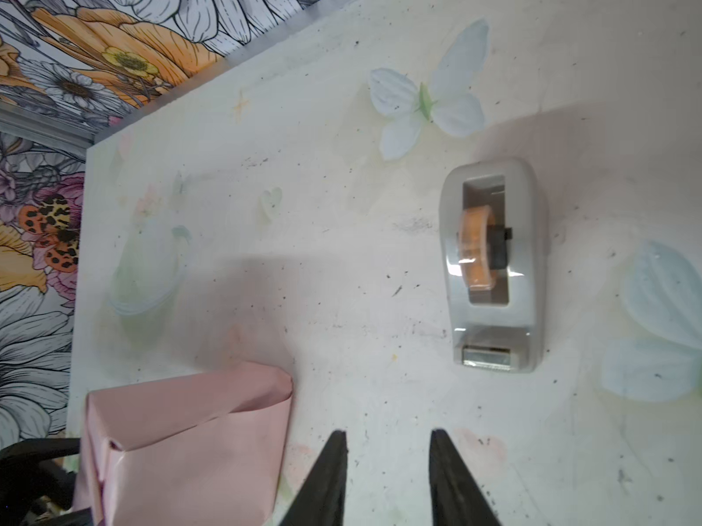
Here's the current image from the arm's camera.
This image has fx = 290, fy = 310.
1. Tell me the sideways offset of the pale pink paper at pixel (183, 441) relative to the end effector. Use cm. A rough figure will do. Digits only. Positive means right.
-14
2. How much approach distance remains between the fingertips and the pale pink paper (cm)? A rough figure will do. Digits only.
8
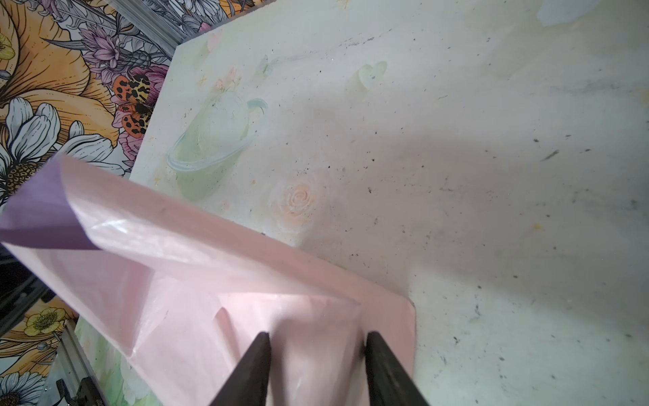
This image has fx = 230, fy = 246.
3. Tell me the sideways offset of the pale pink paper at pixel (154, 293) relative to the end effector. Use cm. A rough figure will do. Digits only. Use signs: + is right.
-10
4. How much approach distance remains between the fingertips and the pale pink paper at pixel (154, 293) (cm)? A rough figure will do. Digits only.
4
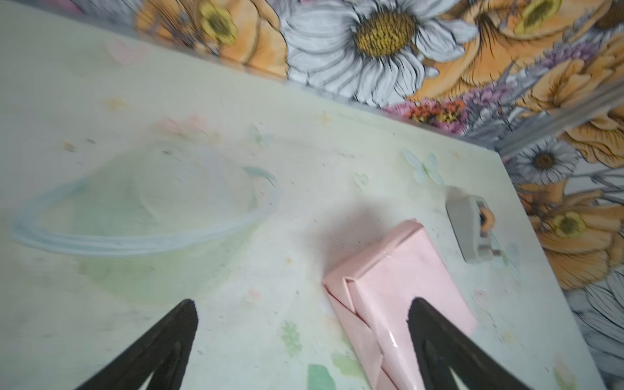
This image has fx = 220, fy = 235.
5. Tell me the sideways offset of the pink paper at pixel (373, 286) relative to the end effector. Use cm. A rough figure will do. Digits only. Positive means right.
+8
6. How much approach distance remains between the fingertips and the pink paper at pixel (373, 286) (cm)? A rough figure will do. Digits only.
11
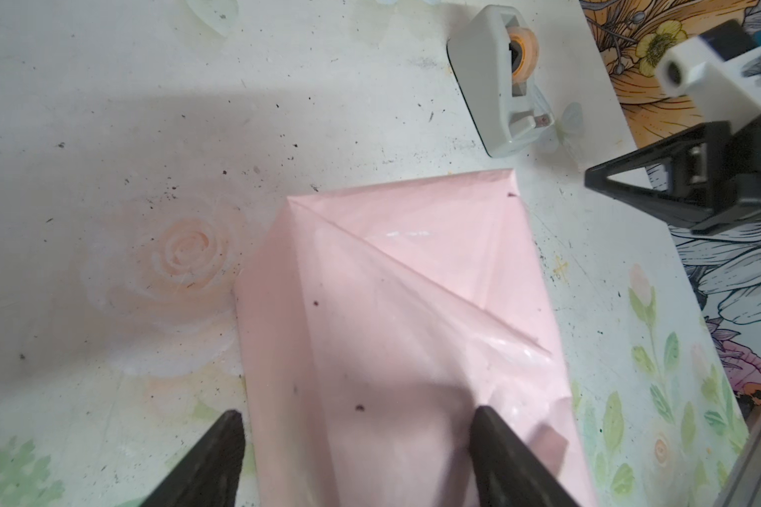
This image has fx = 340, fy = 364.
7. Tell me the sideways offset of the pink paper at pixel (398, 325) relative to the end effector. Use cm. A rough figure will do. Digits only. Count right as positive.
+1
